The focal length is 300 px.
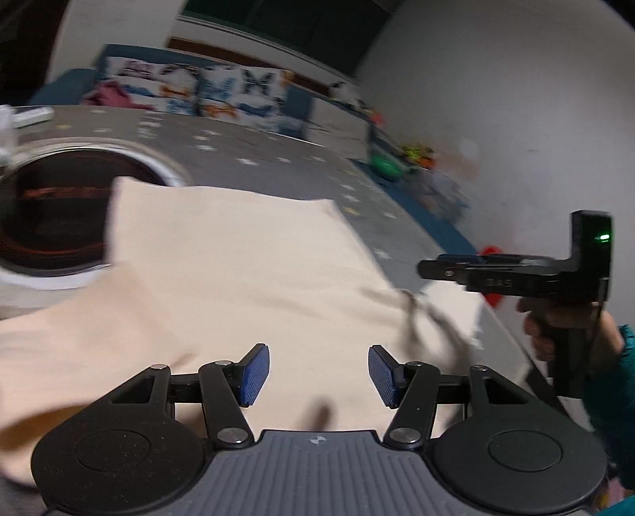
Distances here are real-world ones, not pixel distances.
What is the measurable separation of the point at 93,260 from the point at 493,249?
2.010m

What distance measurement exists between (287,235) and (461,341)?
0.830 feet

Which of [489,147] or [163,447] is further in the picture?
[489,147]

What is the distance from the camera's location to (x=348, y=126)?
220.3cm

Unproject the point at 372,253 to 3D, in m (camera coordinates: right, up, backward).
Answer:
(0.074, 0.036, -0.402)

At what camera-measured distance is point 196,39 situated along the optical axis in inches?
59.15

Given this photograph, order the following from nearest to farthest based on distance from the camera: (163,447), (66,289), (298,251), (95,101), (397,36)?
1. (163,447)
2. (66,289)
3. (298,251)
4. (95,101)
5. (397,36)

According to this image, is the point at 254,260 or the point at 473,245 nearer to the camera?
the point at 254,260

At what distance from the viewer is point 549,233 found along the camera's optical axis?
63.12 inches

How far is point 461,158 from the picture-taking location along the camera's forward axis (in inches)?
81.89

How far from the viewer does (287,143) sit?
2.053 feet

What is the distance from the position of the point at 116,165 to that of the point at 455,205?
2.179 meters

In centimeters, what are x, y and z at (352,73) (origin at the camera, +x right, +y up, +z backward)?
(38.0, 237.2, -278.1)

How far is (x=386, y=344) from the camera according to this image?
0.268 meters

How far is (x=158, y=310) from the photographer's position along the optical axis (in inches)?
6.97

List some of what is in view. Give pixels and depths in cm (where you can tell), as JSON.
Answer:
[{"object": "round black hotplate", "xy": [52, 214]}, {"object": "grey star-patterned table", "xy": [277, 158], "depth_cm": 51.8}, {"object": "cream sweatshirt", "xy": [237, 270], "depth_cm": 24.5}]

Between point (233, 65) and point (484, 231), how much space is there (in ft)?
7.054

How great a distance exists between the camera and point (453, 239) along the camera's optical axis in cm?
187.5
